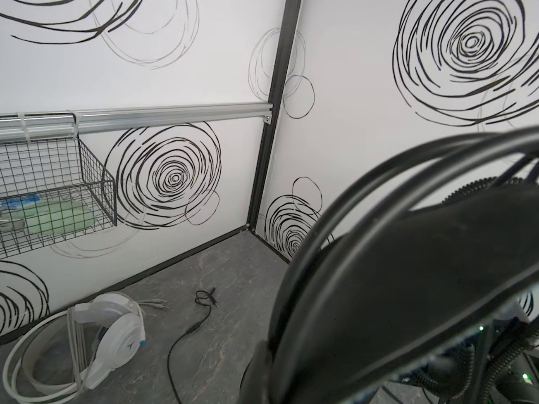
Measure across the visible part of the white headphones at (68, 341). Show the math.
True size ≈ 17.2 cm
Edge pixels: (55, 314), (93, 388)
Size in the image = √((93 − 55)² + (388 − 314)²) = 83 px
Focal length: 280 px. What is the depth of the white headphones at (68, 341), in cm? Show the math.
Distance = focal length × true size / size in the image = 280 × 17.2 / 83 = 58.0 cm
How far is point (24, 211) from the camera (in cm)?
38.0
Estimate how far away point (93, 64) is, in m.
0.495
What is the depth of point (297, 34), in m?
0.774
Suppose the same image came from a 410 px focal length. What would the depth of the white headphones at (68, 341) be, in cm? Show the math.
Distance = focal length × true size / size in the image = 410 × 17.2 / 83 = 85.0 cm
